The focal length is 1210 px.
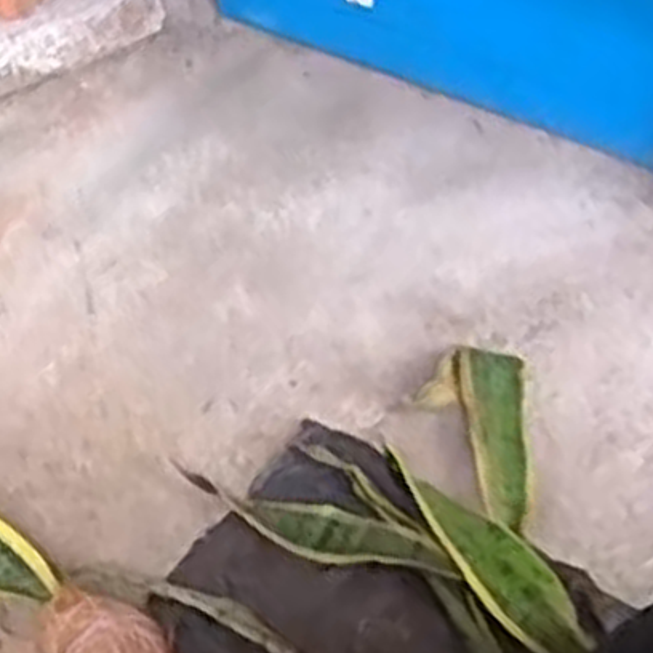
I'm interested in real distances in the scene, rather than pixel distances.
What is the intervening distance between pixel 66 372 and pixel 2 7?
0.475m

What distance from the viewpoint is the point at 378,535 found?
844mm

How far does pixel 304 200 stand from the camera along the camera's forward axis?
3.732 feet

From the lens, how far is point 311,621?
832 millimetres

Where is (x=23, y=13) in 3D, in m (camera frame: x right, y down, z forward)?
(-0.325, -0.335, 1.253)

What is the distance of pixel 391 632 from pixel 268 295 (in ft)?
1.134

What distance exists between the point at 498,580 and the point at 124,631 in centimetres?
23.6

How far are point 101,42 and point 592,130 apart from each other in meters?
0.533

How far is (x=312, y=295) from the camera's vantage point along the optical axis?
1059mm

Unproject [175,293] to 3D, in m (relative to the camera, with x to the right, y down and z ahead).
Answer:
(-0.133, -0.029, 1.058)

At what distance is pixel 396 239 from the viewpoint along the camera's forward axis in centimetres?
110.3

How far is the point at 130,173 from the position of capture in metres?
1.176

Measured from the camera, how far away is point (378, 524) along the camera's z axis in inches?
33.47

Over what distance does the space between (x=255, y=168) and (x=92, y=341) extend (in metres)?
0.266

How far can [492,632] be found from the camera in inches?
31.22

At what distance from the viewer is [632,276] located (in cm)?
103.6

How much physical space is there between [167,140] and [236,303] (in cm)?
25.2

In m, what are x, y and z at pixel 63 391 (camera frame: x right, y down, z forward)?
(-0.213, 0.052, 0.977)
